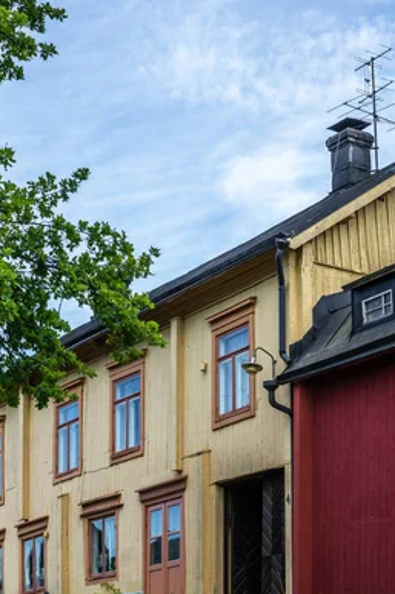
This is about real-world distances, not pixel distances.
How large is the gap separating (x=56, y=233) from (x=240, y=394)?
5505 mm

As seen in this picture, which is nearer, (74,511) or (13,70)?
(13,70)

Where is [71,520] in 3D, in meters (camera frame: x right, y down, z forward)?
(-2.60, 4.61, 29.29)

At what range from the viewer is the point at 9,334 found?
1948 cm

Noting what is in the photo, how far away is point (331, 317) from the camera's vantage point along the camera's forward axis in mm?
23111

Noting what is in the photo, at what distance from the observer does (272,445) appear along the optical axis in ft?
74.9

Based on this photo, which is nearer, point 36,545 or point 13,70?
point 13,70

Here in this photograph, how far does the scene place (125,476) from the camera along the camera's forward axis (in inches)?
1078

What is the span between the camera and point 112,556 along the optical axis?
2755 centimetres

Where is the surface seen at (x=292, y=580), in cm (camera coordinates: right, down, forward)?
(146, 435, 2169)

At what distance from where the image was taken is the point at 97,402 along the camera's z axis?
2871cm

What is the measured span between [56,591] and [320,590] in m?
9.32

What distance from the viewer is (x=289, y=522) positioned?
22.0 metres

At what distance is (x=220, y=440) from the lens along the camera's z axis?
24262 millimetres

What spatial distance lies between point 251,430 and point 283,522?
1.82 metres

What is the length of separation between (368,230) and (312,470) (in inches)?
179

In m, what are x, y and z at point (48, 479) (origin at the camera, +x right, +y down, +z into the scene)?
(-3.20, 3.91, 30.51)

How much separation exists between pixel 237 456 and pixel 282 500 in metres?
1.55

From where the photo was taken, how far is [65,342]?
1154 inches

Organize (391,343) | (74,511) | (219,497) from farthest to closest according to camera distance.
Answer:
(74,511) > (219,497) > (391,343)

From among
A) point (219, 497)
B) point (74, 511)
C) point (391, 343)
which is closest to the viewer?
point (391, 343)

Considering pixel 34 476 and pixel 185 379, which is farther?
pixel 34 476

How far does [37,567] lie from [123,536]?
4.12m
